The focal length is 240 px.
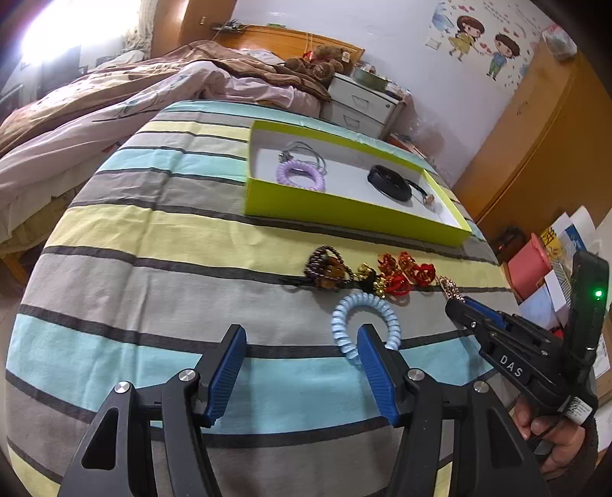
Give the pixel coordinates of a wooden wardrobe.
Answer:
(542, 133)

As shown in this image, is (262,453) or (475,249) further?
(475,249)

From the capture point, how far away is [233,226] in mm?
172

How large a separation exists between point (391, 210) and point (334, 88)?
128.3 centimetres

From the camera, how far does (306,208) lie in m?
0.185

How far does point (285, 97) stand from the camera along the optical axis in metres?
0.866

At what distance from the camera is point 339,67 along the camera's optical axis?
3.348ft

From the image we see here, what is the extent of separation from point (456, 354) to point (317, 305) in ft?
0.442

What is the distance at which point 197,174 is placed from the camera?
0.643ft

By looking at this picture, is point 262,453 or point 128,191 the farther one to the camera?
point 128,191

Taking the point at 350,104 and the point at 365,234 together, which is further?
the point at 350,104

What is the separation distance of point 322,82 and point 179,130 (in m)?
1.215

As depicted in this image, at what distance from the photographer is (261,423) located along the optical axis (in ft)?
0.329

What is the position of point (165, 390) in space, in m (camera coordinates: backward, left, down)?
(-0.063, 0.047, 0.042)

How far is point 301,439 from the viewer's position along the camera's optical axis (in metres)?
0.100

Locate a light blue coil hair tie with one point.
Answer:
[337, 317]

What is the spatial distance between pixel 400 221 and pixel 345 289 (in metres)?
0.096

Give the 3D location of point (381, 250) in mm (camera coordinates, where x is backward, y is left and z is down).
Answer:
(-213, -73, -16)

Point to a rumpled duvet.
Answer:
(114, 99)

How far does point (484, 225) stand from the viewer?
81.3 centimetres
